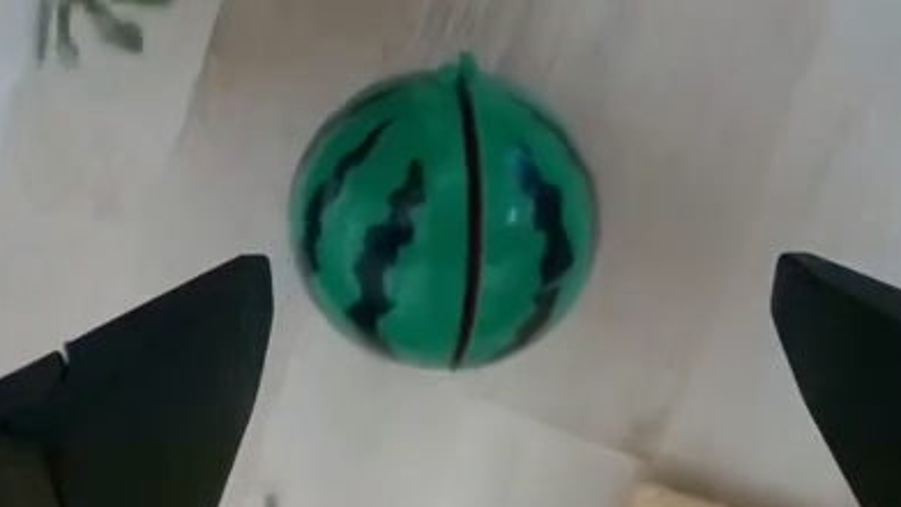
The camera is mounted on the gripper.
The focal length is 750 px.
The estimated width of the round green toy watermelon is 56 millimetres.
